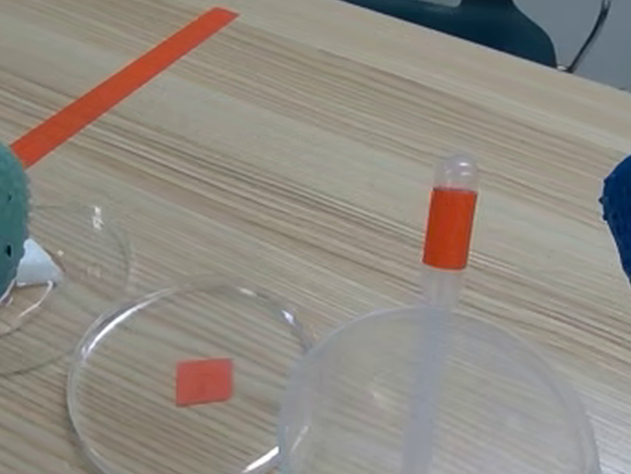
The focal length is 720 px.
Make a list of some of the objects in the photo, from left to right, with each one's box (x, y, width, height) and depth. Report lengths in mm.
orange tape strip: [11, 7, 226, 160], 391 mm
white paper: [15, 239, 47, 48], 291 mm
orange tape strip: [176, 358, 57, 48], 274 mm

